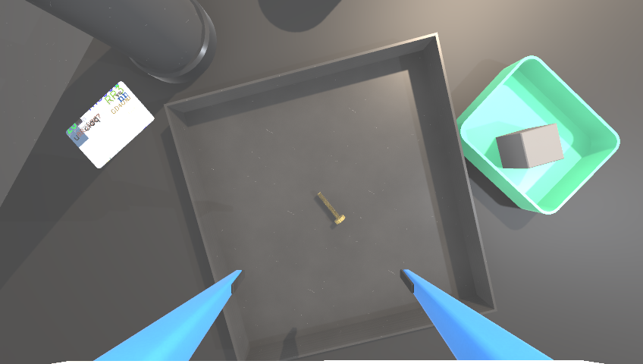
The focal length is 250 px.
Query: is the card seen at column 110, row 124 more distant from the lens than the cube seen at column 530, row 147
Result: Yes
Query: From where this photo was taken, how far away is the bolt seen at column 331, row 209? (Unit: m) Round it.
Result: Looks like 0.27 m.
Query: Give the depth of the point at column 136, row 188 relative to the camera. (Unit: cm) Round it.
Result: It's roughly 28 cm from the lens.
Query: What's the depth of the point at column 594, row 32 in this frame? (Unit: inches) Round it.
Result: It's about 10 in away.
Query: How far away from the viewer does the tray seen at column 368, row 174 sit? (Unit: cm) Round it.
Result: Depth: 27 cm.
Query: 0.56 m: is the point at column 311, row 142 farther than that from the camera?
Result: No
